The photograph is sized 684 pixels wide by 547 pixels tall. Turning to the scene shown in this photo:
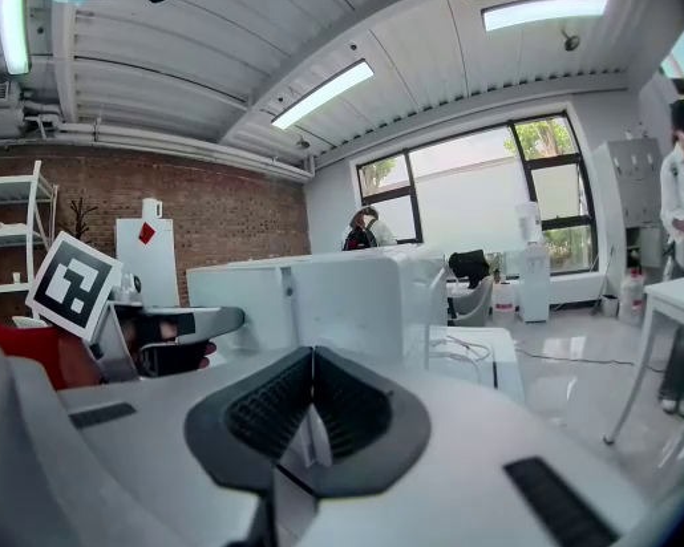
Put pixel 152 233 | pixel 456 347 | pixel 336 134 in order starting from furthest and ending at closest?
pixel 336 134 → pixel 152 233 → pixel 456 347

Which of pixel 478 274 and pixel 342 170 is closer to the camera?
pixel 478 274

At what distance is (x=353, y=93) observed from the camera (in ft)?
6.076

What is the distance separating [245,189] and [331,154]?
1.645 metres

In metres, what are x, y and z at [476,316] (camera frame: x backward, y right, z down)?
(-1.012, 0.728, 0.244)

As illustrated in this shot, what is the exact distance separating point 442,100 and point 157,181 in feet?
12.730

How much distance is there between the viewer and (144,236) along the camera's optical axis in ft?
4.096

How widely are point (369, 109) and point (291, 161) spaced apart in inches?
70.30

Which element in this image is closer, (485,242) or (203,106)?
(203,106)

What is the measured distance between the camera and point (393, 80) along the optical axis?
167.5 cm

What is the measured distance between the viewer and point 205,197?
2.183 m

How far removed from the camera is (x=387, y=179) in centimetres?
313.3

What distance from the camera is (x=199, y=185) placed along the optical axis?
6.903ft

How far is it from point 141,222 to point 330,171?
10.052ft

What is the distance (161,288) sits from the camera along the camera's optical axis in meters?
1.402

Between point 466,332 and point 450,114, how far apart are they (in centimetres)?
301.9

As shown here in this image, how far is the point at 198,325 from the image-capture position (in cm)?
14.4

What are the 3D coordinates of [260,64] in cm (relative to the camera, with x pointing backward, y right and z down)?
(-118.2, -69.4, -194.6)

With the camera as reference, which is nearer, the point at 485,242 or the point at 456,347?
the point at 456,347

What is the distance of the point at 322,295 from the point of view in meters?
0.139

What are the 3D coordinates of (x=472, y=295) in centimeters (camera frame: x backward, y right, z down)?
(-123.2, 85.0, 15.6)

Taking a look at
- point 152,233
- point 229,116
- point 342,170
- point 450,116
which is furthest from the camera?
point 342,170

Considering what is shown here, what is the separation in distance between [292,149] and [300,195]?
0.952 m
